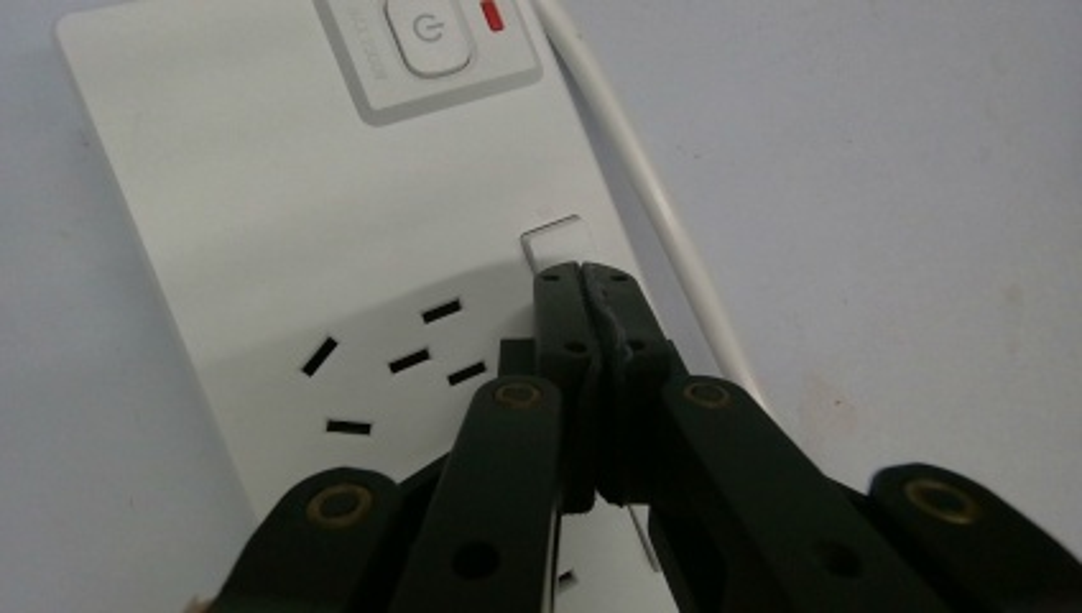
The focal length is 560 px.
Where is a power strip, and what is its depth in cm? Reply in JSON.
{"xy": [343, 139], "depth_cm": 10.3}
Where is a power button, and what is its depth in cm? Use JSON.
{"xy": [435, 60], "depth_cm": 10.7}
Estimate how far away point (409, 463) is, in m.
0.10
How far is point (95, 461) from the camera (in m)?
0.11
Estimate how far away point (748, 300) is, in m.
0.15
